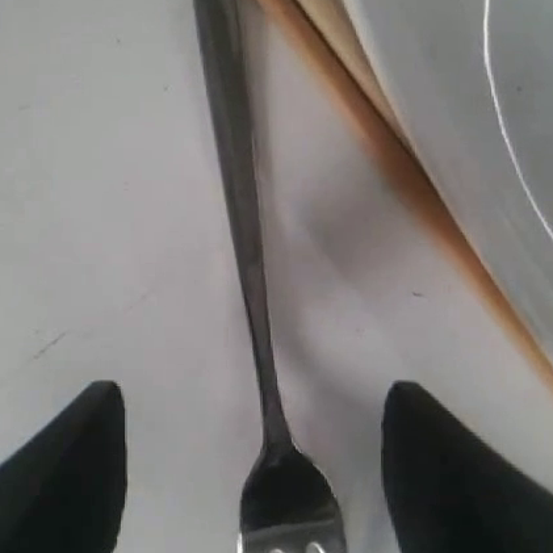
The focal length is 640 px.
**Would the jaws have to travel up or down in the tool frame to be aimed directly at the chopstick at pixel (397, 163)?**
Go up.

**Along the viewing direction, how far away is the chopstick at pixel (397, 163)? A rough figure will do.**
Close to 153 millimeters.

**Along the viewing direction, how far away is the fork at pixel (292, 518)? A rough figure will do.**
Close to 143 millimeters.

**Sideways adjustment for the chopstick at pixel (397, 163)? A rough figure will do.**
My estimate is 34 millimeters right.

